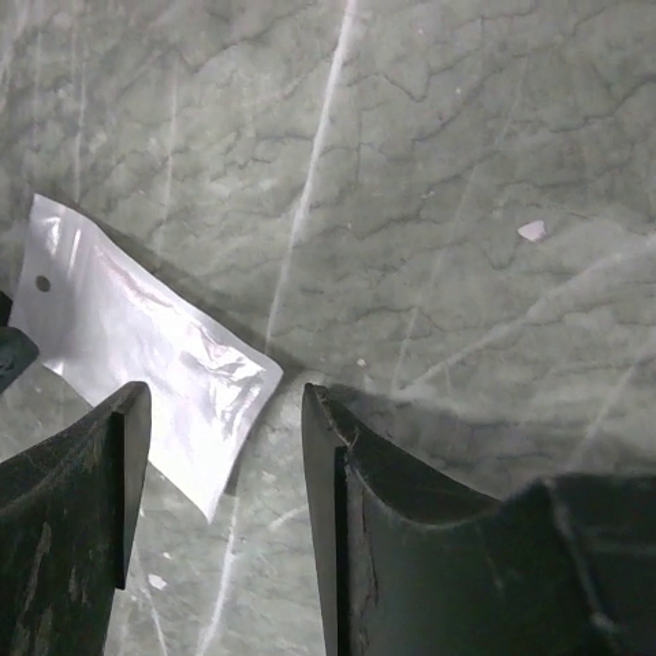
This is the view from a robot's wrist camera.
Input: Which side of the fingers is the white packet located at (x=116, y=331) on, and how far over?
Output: Left by 35 millimetres.
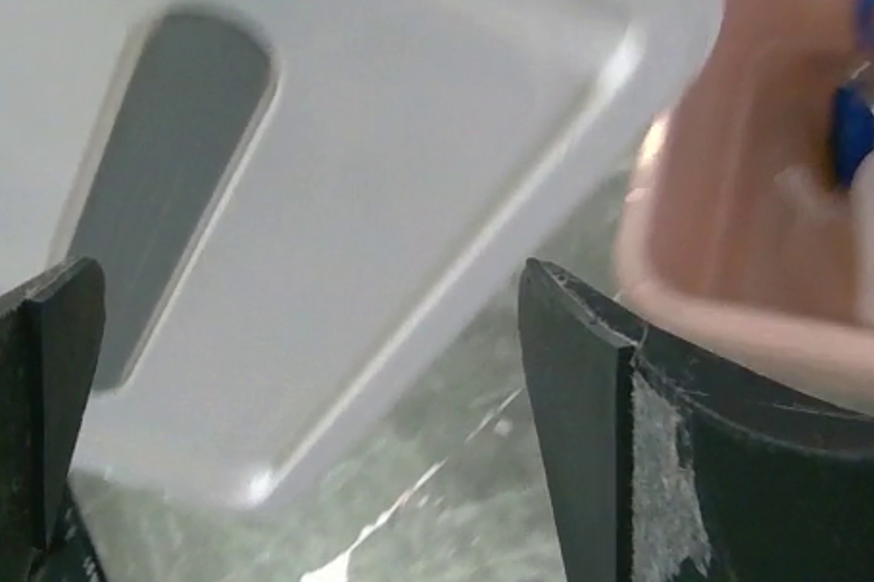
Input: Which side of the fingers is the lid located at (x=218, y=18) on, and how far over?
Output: Left by 23 millimetres.
